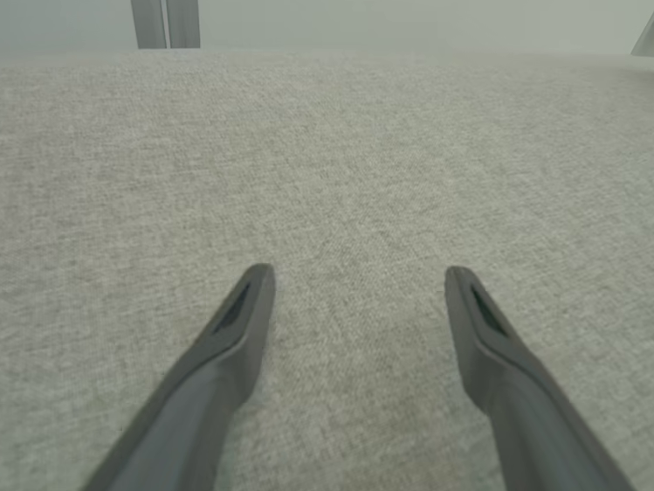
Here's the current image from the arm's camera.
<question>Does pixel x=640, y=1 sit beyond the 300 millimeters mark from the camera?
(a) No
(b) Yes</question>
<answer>(b)</answer>
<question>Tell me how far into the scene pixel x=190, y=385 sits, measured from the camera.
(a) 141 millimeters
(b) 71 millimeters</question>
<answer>(b)</answer>
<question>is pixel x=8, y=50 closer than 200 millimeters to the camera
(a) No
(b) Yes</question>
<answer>(a)</answer>
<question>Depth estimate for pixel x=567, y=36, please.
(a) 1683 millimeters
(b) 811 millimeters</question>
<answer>(b)</answer>
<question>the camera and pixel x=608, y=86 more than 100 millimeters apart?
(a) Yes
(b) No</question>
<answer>(a)</answer>
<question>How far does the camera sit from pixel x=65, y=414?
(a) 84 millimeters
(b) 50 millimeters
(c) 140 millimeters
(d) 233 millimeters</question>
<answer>(a)</answer>
